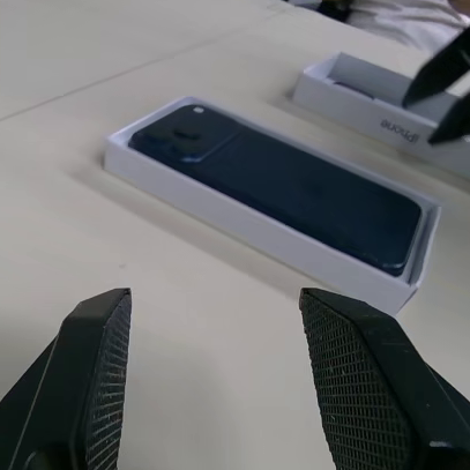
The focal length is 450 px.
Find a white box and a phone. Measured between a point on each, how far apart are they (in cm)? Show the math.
White box: pixel (342, 273), depth ≈ 21.6 cm
Phone: pixel (209, 143), depth ≈ 25.9 cm
Gap across the image ≈ 9.5 cm
Depth gap = 25.9 - 21.6 = 4.3 cm
Straight-line distance = √(gap across the image² + depth gap²) = √(9.5² + 4.3²) = 10.4 cm
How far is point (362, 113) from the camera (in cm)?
36.3
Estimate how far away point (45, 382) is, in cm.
6.5
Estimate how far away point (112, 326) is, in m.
0.081
